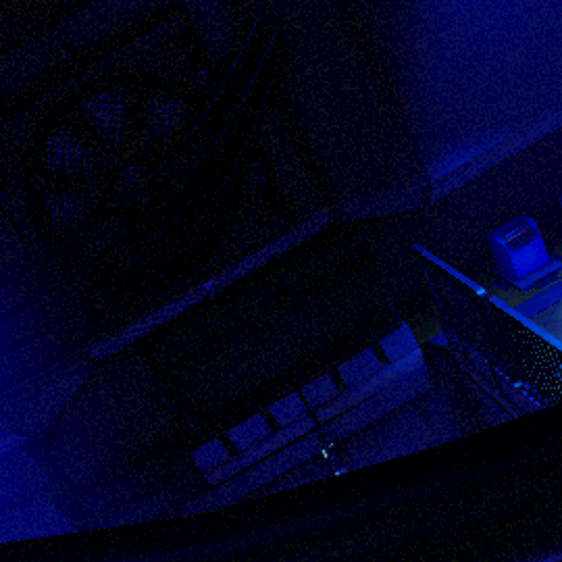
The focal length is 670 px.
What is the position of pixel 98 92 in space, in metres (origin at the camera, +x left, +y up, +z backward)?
(3.13, 3.20, -10.89)

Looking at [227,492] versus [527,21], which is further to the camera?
[227,492]

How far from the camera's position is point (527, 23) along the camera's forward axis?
38.0 feet

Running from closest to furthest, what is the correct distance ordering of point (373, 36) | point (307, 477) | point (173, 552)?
point (173, 552)
point (373, 36)
point (307, 477)

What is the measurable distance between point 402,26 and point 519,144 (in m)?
3.48

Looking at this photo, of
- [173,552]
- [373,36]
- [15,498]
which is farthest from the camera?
[15,498]

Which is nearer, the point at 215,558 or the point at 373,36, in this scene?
the point at 215,558

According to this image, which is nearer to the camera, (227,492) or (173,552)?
(173,552)

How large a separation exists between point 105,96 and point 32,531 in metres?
9.31

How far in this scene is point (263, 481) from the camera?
45.6 ft

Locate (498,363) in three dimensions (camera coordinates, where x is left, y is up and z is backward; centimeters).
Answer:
(-349, -134, -1161)

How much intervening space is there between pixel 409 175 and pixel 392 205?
3.34ft

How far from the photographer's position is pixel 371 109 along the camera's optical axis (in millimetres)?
11656

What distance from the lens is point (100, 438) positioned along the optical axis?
48.6ft

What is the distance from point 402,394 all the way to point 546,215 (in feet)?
18.3

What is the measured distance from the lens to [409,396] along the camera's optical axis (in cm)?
1407

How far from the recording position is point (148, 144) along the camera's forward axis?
1138cm

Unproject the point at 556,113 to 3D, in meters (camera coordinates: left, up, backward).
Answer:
(-4.79, 3.01, -12.54)

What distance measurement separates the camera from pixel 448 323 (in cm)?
1309

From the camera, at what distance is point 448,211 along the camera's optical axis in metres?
15.3

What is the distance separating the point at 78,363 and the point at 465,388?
7.91 meters

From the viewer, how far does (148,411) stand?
14891mm

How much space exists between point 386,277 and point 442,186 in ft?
11.0
